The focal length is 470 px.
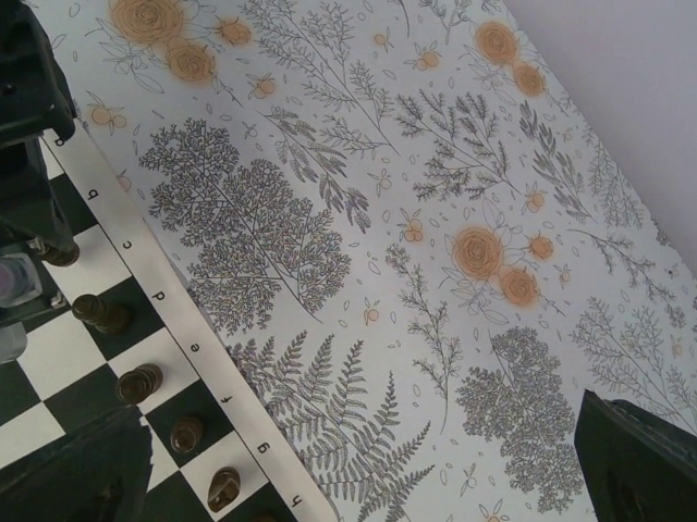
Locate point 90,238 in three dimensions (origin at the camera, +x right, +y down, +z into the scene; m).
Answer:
(-0.153, -0.013, 0.282)

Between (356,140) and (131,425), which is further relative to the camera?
(356,140)

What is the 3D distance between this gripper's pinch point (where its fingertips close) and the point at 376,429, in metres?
0.219

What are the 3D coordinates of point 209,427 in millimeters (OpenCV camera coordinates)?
(-82, 99, 277)

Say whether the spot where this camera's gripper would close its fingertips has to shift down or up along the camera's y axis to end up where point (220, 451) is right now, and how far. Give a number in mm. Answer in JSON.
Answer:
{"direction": "down", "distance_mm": 78}

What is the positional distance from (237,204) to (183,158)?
46 millimetres

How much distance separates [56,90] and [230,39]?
0.191 meters

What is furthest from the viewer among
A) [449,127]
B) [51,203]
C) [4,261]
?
[449,127]

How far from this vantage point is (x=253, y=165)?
314mm

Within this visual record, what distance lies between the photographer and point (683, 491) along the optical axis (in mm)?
66

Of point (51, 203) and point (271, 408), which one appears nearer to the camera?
point (51, 203)

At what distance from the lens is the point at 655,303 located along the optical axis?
371 mm

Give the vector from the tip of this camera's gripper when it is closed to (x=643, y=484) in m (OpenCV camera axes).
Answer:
(0.044, 0.003, -0.020)

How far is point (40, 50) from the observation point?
0.557ft

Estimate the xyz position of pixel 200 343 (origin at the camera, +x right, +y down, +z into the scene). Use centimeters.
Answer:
(-8.9, 5.0, 28.5)

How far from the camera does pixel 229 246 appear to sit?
301 millimetres

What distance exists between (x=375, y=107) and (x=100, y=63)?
0.603 ft

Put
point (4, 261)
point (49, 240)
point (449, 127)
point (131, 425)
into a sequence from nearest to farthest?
point (131, 425) < point (4, 261) < point (49, 240) < point (449, 127)

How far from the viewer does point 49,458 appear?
2.80 inches

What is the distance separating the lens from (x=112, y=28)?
31.0 cm

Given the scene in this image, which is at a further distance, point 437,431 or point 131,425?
point 437,431

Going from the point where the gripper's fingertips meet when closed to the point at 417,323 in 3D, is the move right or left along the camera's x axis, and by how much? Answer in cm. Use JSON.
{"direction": "right", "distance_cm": 4.3}

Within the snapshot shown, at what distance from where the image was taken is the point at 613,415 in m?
0.083

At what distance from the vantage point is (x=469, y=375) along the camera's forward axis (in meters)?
0.323

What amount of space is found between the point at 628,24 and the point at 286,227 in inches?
11.25

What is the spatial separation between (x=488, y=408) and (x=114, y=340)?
0.802 feet

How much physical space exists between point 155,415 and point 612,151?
0.405 meters
